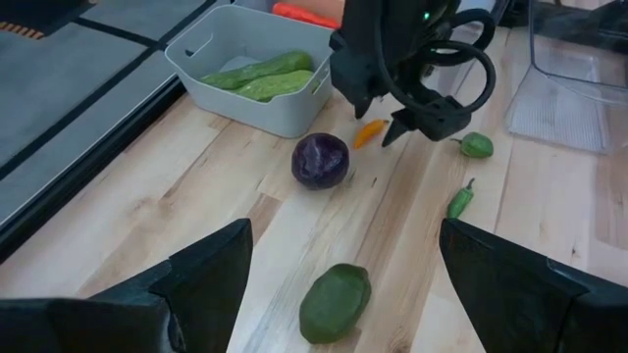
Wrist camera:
**Relative to my fingertips, how far to the side is the small green pod located at (x=476, y=143) (m)? Answer in a sentence.**
Relative to the jaws, the side-to-side position of the small green pod located at (x=476, y=143) is 0.178 metres right.

**Does the small orange pepper located at (x=374, y=127) appear on the left or right relative to the tool tip? Answer in a sentence.**
In the photo, the small orange pepper located at (x=374, y=127) is found to the right of the gripper.

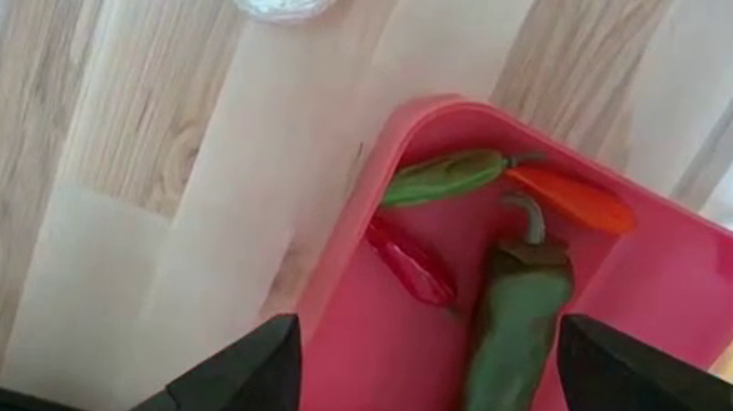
**Relative to my fingertips, how far to the side is the red basket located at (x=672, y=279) (m)? Answer in a sentence.**
Relative to the jaws, the side-to-side position of the red basket is 0.097 metres right.

**Does the green pepper located at (x=530, y=271) appear on the left or right relative to the tool tip? Answer in a sentence.**
In the photo, the green pepper located at (x=530, y=271) is found to the right of the gripper.

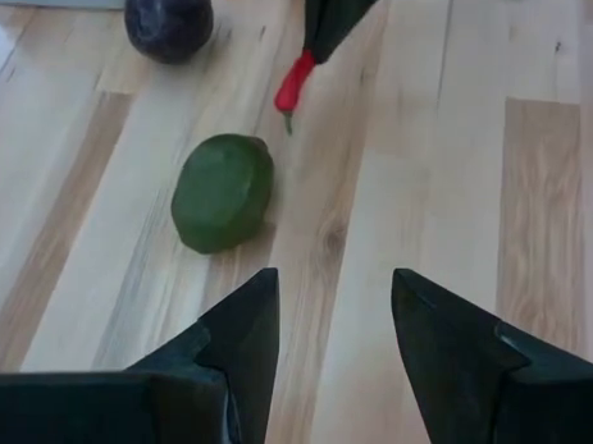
**Relative to my fingertips, how far to the side is the dark green fruit located at (x=220, y=200) (m)? Answer in a sentence.**
Relative to the jaws, the side-to-side position of the dark green fruit located at (x=220, y=200) is 0.053 metres left.

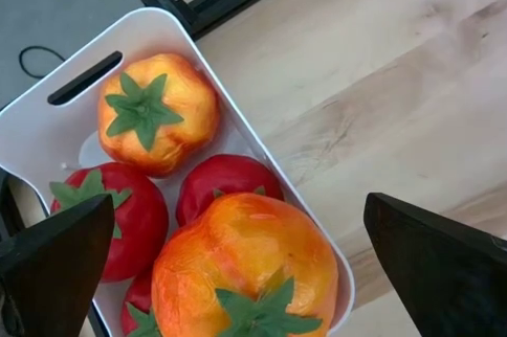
**Relative to my fingertips, how far to the side is the orange tomato located at (x=159, y=138) (m)? Answer in a sentence.**
Relative to the jaws, the side-to-side position of the orange tomato located at (x=159, y=138) is 0.039 metres left.

